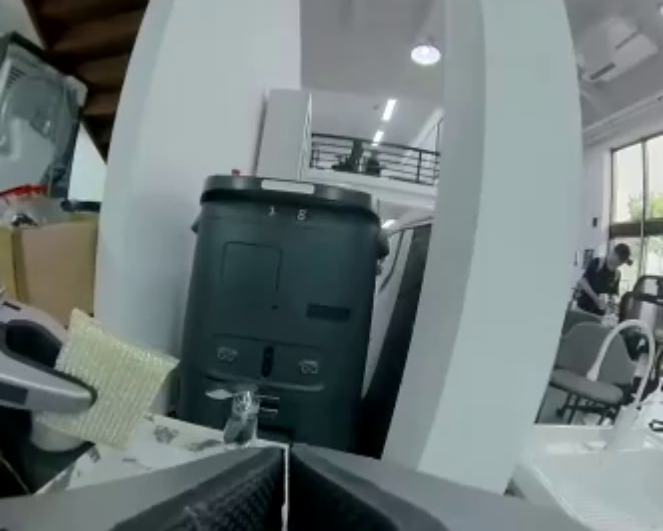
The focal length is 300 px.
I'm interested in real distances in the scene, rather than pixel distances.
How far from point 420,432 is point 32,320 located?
2.030 feet

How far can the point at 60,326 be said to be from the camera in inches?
8.31

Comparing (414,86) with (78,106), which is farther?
(414,86)

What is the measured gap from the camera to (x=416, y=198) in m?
5.808

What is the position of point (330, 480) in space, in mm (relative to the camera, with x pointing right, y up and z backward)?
(1, -64, -77)

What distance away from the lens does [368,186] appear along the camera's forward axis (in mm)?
5668

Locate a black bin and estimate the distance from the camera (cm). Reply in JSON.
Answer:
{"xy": [286, 308], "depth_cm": 79.8}

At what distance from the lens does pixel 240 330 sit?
0.790 metres

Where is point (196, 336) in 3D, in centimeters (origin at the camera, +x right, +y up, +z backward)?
(-38.9, -20.4, -80.0)

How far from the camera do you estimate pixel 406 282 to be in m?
1.147

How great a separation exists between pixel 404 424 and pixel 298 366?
0.323 metres

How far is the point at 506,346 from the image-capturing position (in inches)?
19.21

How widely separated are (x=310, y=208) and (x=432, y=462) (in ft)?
2.125

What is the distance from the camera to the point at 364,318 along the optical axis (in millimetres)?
862

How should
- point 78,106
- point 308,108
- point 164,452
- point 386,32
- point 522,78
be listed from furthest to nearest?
point 386,32 > point 308,108 > point 78,106 > point 522,78 > point 164,452

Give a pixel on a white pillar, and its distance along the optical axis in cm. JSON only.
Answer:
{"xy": [498, 180], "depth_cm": 48.2}

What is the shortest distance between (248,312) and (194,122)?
0.745m

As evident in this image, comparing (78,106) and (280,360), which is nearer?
(280,360)

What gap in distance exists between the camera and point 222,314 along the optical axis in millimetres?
790
